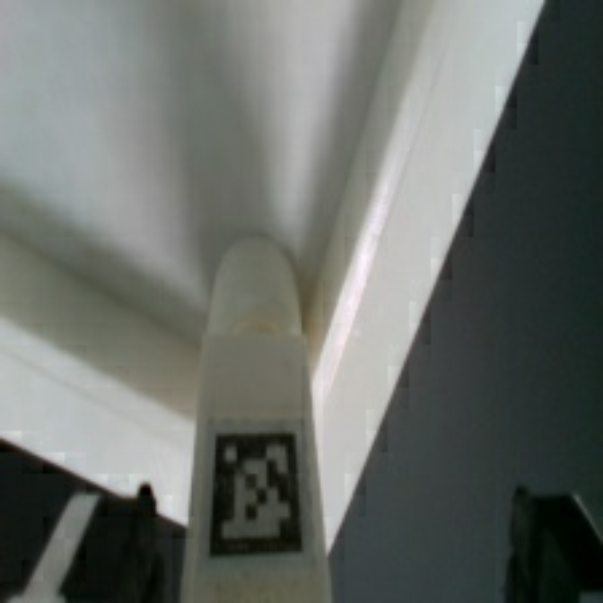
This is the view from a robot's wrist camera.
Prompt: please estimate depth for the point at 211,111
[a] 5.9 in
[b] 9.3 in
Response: [a] 5.9 in

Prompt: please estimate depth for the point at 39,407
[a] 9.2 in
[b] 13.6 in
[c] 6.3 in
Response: [c] 6.3 in

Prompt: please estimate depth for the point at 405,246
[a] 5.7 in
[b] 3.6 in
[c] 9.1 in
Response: [a] 5.7 in

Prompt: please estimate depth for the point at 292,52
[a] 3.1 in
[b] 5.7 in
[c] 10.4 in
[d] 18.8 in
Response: [b] 5.7 in

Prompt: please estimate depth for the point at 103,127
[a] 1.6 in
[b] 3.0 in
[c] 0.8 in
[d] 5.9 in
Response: [d] 5.9 in

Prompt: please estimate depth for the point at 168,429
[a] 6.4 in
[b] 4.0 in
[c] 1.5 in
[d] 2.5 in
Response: [a] 6.4 in

